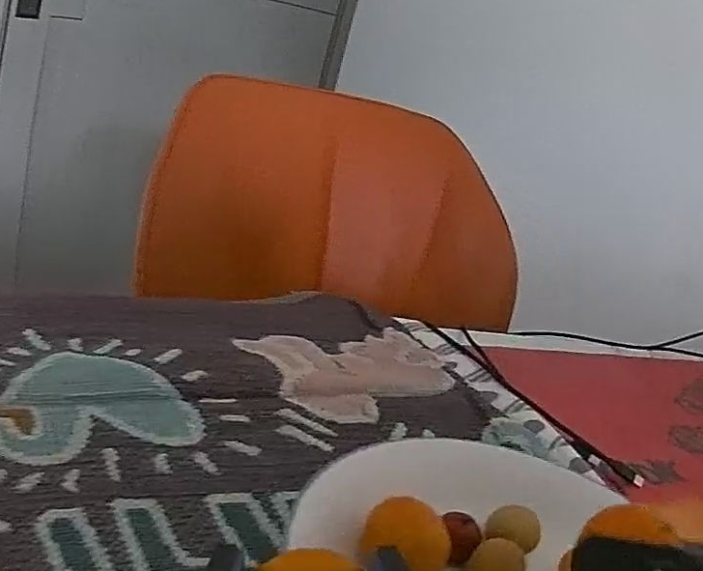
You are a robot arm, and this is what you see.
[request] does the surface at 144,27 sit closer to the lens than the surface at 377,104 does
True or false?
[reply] False.
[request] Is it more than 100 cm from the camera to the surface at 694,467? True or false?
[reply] False.
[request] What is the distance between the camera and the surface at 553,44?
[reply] 117.5 cm.
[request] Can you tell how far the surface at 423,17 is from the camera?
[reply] 149.3 cm.
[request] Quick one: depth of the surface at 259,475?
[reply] 33.7 cm.
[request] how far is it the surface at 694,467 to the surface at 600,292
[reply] 60.3 cm.
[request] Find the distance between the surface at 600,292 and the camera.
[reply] 108.1 cm.
